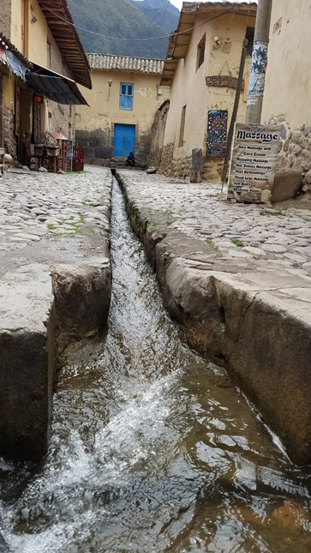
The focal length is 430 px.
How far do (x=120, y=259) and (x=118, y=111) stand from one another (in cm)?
2455

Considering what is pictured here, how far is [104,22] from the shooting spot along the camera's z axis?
59.3 m

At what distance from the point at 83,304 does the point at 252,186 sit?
5.03 metres

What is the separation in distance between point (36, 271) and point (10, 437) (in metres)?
1.00

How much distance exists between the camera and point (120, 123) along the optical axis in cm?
2688

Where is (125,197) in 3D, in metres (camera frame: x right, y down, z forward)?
(-0.59, -1.54, 8.49)

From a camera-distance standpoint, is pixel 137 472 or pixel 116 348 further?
pixel 116 348

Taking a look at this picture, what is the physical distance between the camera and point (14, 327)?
4.61ft

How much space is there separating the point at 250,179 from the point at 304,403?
565 cm

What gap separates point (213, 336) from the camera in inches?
91.0

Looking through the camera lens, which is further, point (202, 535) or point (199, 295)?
point (199, 295)

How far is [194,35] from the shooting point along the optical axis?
14.0m

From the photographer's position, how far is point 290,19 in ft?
24.0

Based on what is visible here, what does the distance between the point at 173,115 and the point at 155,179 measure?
5322mm

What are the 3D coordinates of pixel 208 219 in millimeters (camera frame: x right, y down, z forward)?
(605, -645, 4971)

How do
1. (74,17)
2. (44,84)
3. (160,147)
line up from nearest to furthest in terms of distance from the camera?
(44,84)
(160,147)
(74,17)

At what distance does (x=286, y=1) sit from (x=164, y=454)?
8.29m

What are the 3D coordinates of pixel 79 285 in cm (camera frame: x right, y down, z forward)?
(-41, 5, 232)

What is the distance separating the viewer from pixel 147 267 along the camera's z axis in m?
4.01

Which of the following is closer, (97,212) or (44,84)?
(97,212)

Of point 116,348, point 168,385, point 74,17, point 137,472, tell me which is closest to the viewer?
point 137,472

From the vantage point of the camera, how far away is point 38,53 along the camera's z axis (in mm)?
13916

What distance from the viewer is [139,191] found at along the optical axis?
27.3ft
